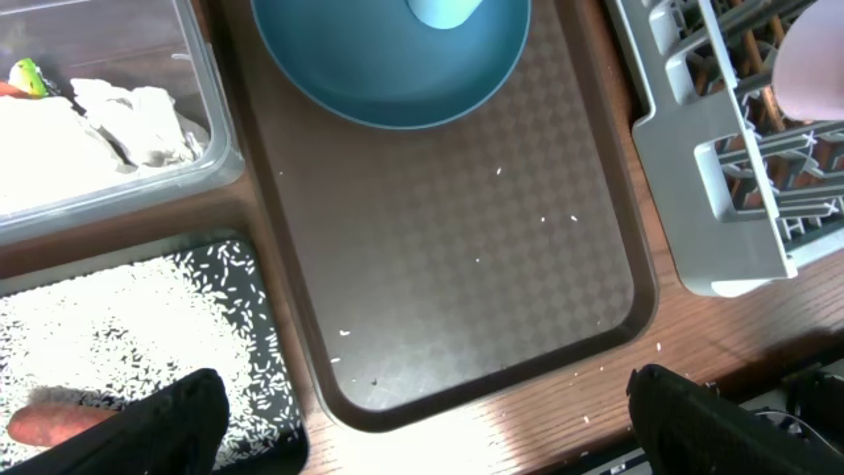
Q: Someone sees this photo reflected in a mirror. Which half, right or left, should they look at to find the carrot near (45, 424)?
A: right
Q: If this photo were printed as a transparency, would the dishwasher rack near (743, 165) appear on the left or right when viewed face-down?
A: left
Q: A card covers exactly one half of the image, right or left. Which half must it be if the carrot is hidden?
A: left
